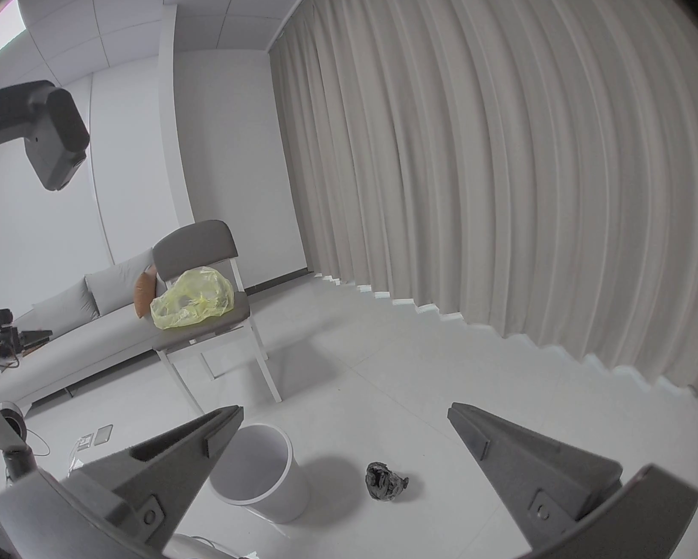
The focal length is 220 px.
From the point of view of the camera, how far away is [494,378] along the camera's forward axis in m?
0.76

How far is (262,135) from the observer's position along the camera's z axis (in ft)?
7.02

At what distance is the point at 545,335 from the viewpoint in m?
0.82

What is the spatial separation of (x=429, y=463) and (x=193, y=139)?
9.724 ft

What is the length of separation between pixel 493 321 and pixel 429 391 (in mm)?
573

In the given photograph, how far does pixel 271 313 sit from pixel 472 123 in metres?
1.84

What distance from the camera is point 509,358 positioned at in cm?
83.7

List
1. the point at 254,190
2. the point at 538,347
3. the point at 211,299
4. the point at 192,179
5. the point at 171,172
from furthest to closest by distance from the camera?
the point at 254,190 > the point at 192,179 > the point at 171,172 > the point at 538,347 > the point at 211,299

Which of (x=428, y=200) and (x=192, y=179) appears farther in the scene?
(x=192, y=179)

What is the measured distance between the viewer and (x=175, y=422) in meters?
0.73

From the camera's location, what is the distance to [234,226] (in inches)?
84.72

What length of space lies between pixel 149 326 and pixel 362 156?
1.89 m

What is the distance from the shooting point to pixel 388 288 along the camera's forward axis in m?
1.73

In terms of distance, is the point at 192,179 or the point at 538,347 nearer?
the point at 538,347

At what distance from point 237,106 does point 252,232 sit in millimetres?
1455

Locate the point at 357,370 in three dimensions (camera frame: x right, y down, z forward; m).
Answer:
(0.043, 0.422, 0.983)

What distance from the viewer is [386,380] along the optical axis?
0.89 metres

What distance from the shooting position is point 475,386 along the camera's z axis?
0.75 m

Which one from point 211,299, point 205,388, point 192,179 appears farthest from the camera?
point 192,179

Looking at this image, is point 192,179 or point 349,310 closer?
point 349,310

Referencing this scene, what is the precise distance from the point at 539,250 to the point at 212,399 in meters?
1.68

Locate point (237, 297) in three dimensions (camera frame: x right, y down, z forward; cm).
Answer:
(-49.6, 7.5, 90.9)

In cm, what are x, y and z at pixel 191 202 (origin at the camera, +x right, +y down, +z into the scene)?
(-155.8, -79.9, 185.8)
